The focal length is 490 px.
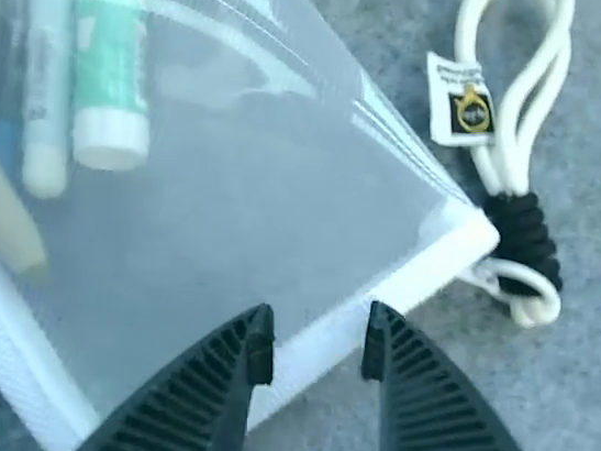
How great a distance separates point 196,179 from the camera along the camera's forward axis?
14.9 centimetres

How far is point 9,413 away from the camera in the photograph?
0.14 meters

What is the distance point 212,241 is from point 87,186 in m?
0.04

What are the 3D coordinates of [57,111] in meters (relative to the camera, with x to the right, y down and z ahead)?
(-0.070, -0.033, 0.146)

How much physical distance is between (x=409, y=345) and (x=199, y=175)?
80 mm

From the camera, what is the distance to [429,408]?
89mm

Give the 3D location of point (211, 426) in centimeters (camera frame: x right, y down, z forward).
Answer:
(-1.6, 3.6, 8.9)

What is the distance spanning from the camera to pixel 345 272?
0.479ft

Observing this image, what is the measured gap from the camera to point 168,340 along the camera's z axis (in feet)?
0.46

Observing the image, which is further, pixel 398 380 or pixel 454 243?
pixel 454 243

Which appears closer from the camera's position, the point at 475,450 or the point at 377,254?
the point at 475,450

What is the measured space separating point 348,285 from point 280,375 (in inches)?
1.27

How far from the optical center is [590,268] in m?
0.16

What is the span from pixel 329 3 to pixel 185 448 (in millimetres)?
148

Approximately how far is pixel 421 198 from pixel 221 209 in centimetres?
6.1

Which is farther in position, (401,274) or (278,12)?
(278,12)

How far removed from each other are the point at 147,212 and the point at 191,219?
1.3 centimetres

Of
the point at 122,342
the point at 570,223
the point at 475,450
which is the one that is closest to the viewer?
the point at 475,450

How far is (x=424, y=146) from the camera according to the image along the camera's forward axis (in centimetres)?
16.0

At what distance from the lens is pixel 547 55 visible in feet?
0.54

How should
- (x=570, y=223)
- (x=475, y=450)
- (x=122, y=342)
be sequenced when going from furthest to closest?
(x=570, y=223) > (x=122, y=342) > (x=475, y=450)

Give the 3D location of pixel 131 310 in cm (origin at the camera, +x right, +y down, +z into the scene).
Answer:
(-4.8, 2.4, 14.3)

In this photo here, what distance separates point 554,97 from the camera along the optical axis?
0.16 meters
